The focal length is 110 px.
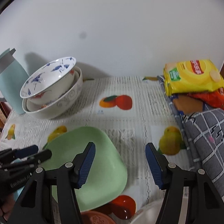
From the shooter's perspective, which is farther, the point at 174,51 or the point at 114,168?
the point at 174,51

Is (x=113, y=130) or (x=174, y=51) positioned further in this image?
(x=174, y=51)

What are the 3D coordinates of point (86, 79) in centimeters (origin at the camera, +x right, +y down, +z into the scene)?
(-9.2, -11.2, 35.3)

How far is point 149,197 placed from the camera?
0.423 feet

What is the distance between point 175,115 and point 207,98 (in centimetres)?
12.5

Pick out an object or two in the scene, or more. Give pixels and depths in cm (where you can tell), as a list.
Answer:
- folded grey cloth [221,141]
- crane-painted bowl [49,79]: 29.7 cm
- brown dish [95,217]
- green square plate [104,166]: 17.4 cm
- wide white bowl [63,105]: 21.5 cm
- teal jug [9,81]

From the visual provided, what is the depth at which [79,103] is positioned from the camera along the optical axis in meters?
0.282

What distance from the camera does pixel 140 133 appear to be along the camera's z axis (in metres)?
0.207

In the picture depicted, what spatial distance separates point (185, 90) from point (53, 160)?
0.336 metres

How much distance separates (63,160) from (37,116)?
12.1cm

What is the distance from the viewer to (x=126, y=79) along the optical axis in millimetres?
330

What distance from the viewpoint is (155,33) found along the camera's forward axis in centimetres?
23.0

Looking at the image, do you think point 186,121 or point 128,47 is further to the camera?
point 128,47

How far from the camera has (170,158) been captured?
16.7cm

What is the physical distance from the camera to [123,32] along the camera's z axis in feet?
0.790

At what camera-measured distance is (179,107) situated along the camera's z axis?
224 mm

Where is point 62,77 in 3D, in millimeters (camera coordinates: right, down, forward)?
(-103, -71, 196)

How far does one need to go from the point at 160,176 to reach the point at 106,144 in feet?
0.415
